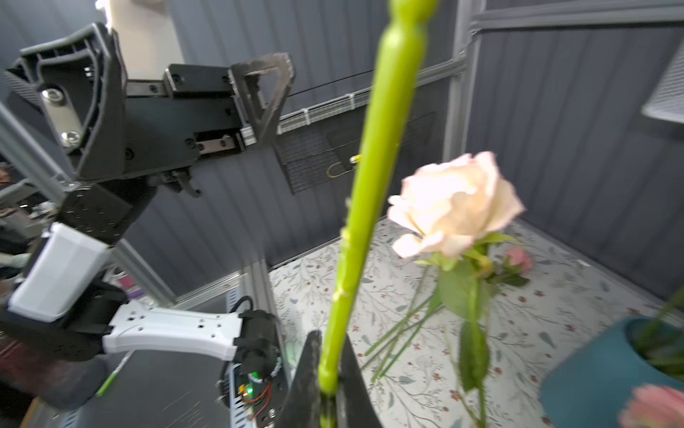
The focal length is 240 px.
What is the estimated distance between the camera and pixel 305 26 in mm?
527

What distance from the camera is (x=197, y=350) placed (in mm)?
409

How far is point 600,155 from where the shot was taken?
50.1 centimetres

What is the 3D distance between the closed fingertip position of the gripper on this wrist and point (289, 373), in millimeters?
504

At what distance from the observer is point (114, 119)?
0.11m

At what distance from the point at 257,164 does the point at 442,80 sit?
58.8 centimetres

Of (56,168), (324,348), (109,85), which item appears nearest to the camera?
(324,348)

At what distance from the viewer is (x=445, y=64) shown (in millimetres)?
672

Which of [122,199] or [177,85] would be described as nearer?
[177,85]

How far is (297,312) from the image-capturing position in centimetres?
61.2

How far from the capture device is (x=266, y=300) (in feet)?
2.16

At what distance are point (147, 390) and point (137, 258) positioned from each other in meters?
0.29

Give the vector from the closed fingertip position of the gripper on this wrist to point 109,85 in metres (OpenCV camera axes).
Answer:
(-0.092, -0.099, 0.007)

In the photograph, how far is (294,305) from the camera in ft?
2.07

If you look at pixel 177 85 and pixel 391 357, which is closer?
pixel 177 85

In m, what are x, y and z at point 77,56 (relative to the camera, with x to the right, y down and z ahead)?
(-0.112, -0.064, 0.107)

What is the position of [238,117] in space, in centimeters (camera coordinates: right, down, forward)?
(-8.3, -7.8, 22.0)

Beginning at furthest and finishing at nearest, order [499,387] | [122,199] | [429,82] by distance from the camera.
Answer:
[429,82]
[499,387]
[122,199]

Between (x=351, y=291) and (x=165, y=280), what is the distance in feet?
2.69

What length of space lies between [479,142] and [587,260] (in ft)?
1.29

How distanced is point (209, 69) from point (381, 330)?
1.782 feet

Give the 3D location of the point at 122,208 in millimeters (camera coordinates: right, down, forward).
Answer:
(-212, -1, 246)

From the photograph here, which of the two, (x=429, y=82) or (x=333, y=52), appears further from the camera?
(x=429, y=82)

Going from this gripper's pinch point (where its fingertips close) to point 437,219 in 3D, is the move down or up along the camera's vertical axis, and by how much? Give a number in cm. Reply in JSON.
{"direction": "up", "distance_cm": 4.5}

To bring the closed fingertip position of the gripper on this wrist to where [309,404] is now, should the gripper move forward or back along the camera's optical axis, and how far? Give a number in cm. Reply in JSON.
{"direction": "back", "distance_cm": 3.4}

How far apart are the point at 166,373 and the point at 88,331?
30.0cm

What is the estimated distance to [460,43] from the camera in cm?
66.8
